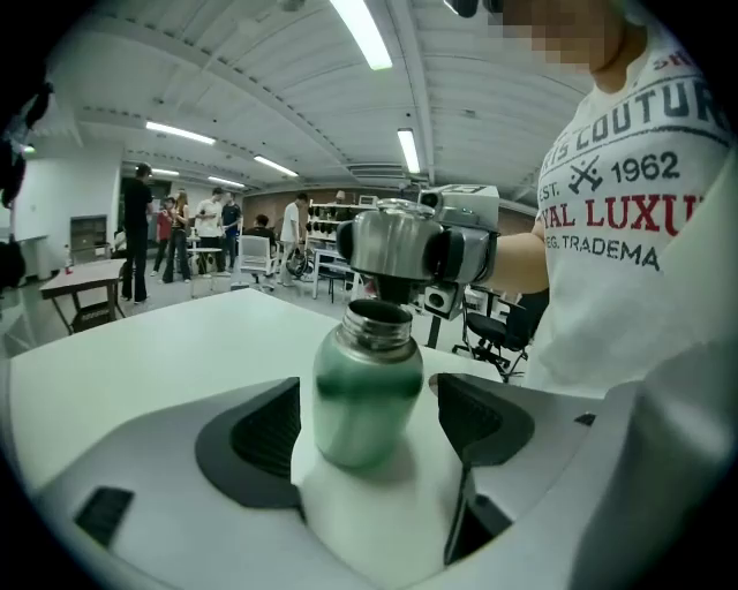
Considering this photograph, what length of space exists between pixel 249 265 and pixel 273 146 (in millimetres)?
2778

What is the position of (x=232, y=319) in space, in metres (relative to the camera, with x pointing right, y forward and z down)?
(-0.253, 0.270, 0.049)

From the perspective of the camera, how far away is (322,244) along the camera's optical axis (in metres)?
4.399

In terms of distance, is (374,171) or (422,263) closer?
(422,263)

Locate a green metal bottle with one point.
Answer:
(367, 398)

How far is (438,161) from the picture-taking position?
2802 mm

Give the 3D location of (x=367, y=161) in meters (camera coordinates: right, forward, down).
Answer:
(-0.064, 3.375, -2.959)

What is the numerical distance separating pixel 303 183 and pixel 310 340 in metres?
5.520

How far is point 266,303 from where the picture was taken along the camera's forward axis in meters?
0.356

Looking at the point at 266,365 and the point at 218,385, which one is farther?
the point at 266,365

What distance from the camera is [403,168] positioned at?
3069mm

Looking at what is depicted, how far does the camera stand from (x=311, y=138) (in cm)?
228.3

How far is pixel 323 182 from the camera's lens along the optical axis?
426.5 centimetres

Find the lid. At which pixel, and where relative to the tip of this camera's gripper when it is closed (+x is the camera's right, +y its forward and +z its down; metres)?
[394,243], offset (0.002, -0.040, -0.074)

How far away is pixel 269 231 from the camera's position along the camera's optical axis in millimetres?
2352

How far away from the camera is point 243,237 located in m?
2.038

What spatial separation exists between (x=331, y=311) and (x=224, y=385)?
2.232 meters

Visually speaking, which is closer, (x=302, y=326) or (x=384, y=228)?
(x=384, y=228)

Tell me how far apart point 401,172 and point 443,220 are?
13.252 feet
